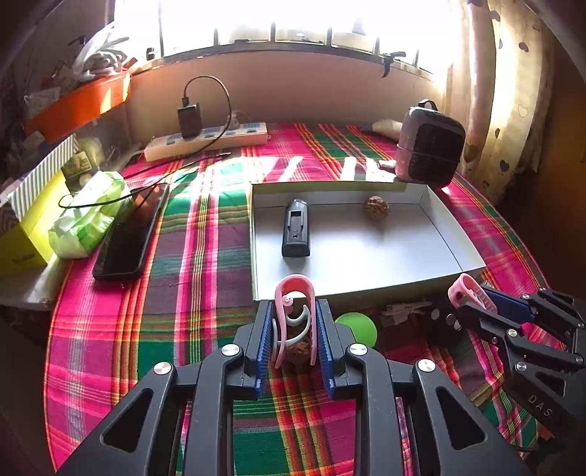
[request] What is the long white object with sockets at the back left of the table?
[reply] A power strip
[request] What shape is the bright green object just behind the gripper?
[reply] Round, like a ball
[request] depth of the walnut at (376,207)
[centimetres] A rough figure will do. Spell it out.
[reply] Twenty-four centimetres
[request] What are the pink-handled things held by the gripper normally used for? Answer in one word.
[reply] Cutting
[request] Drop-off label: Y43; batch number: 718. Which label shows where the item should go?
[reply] The item should go to the place labelled Y43.
